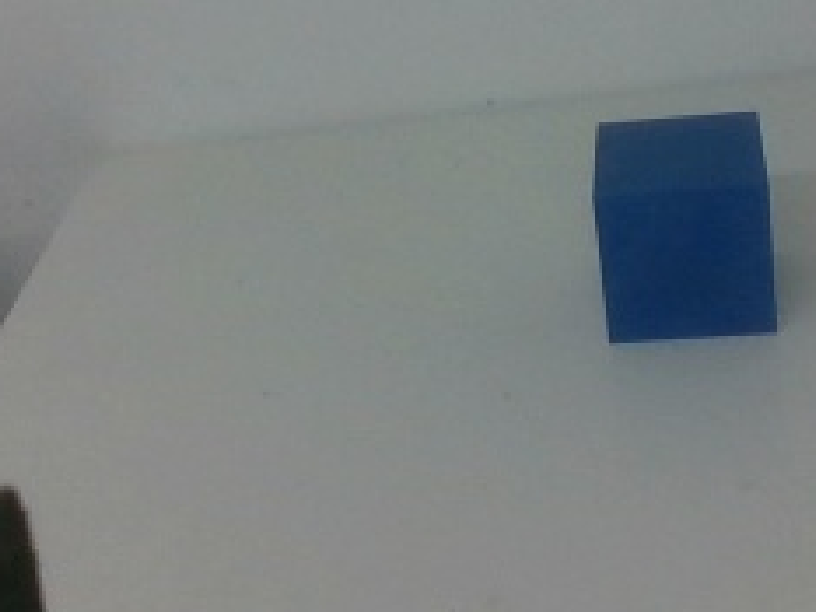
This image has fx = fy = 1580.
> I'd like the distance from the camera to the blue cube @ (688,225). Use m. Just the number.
0.454
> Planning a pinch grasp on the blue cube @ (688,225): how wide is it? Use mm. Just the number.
49
